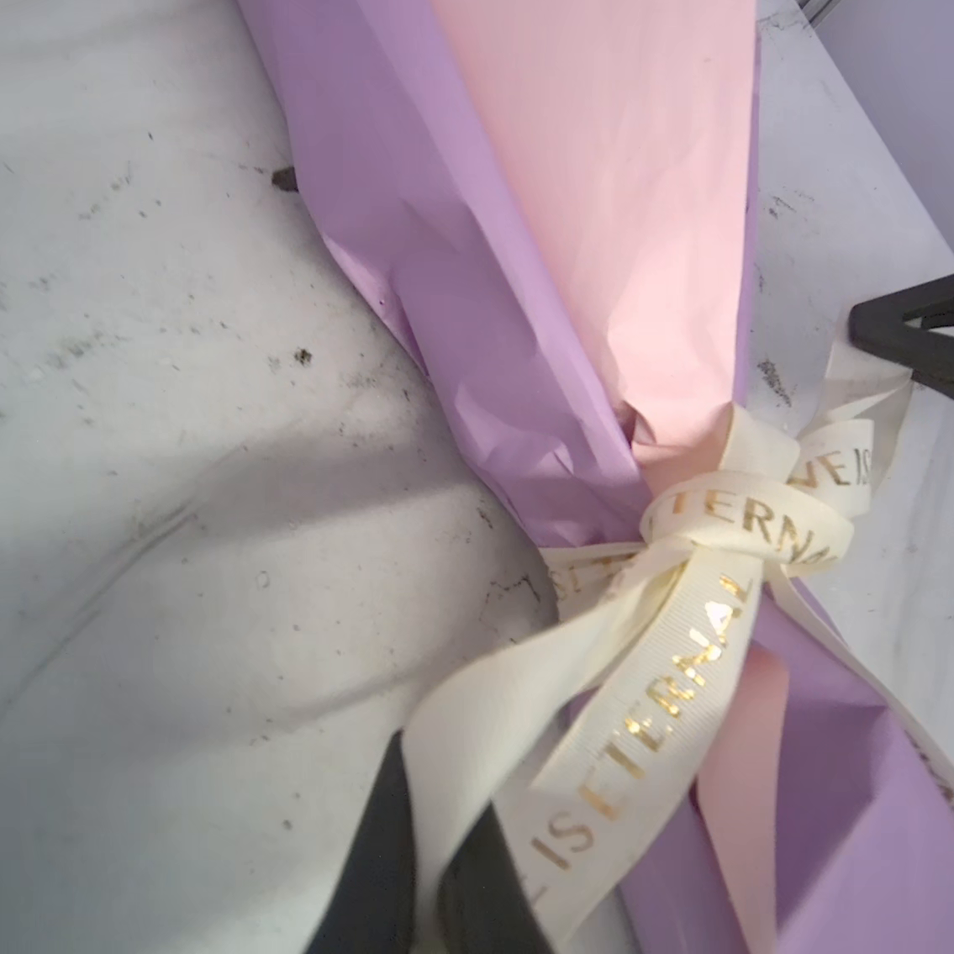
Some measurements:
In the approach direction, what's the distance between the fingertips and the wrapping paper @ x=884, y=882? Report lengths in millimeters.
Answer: 7
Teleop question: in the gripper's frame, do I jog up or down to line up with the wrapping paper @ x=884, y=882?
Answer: down
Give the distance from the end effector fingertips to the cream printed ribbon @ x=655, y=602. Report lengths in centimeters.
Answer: 6
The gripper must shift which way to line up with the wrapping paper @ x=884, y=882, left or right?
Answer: right
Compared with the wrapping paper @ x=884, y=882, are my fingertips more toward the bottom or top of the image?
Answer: top
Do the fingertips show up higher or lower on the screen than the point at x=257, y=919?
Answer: higher
